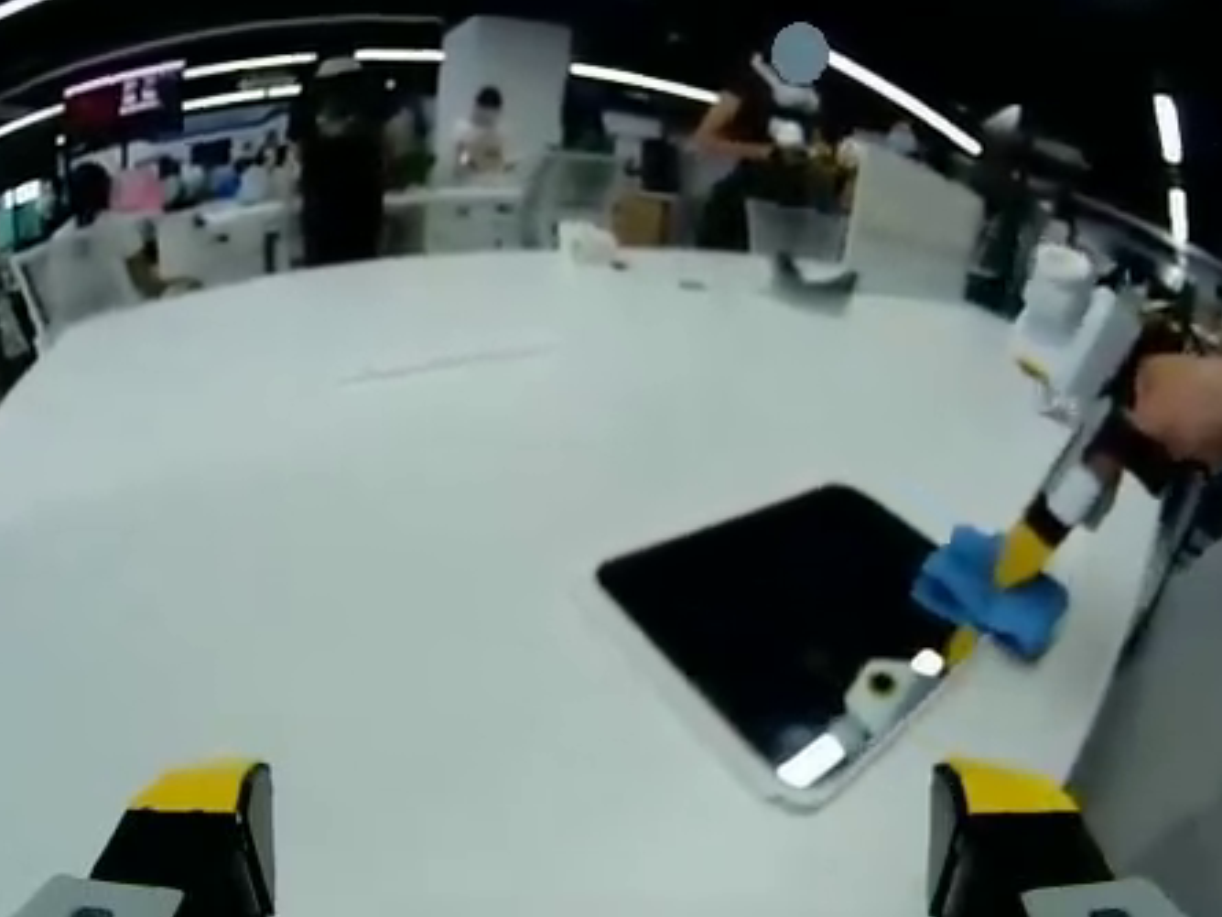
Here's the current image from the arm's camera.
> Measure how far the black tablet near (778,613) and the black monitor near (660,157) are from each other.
435.5 centimeters
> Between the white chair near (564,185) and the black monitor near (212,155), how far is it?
268.9 centimeters
